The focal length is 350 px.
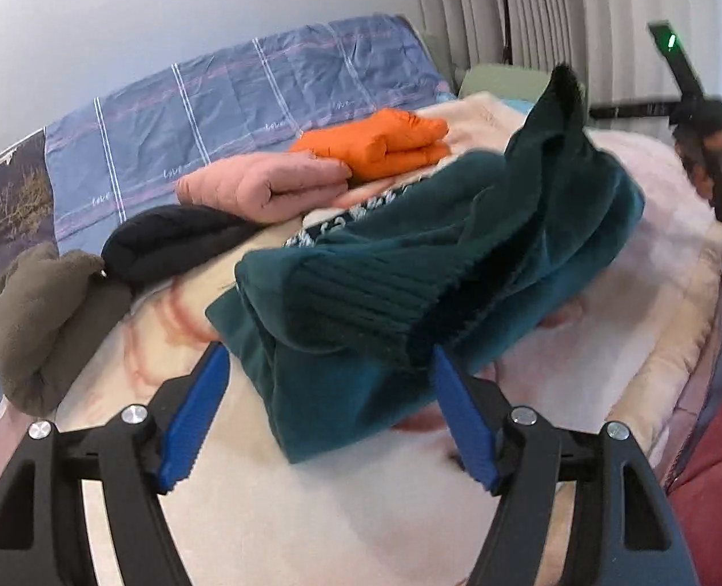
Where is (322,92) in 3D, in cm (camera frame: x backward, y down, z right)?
(-105.4, -68.2, -12.2)

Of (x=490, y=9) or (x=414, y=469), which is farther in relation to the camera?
(x=490, y=9)

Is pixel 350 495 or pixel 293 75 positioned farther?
pixel 293 75

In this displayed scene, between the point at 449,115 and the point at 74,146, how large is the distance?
1.178 metres

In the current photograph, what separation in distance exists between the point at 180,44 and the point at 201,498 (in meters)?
1.353

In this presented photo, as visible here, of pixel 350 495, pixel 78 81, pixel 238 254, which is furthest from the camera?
pixel 78 81

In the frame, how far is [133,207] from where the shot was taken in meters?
0.842

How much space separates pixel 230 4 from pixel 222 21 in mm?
83

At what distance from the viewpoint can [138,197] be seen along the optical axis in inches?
33.68

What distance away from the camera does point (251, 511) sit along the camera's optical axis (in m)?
0.203

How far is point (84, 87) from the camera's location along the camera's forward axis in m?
0.788

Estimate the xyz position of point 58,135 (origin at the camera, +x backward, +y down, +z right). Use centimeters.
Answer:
(-76.3, -50.7, -101.3)

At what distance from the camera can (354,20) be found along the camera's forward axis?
1083mm

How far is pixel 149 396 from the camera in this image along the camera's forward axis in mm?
299

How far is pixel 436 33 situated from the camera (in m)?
1.382

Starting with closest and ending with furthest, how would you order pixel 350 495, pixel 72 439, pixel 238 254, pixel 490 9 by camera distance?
pixel 72 439 < pixel 350 495 < pixel 238 254 < pixel 490 9

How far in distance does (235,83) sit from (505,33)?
3.679 feet

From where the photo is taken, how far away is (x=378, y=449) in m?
0.232

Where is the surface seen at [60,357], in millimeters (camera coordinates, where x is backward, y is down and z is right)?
(-328, 99, -383)

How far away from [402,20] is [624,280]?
1.412 m

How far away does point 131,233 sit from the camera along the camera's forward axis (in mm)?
393

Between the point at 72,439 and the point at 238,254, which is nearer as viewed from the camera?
the point at 72,439

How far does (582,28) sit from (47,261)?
5.270 feet
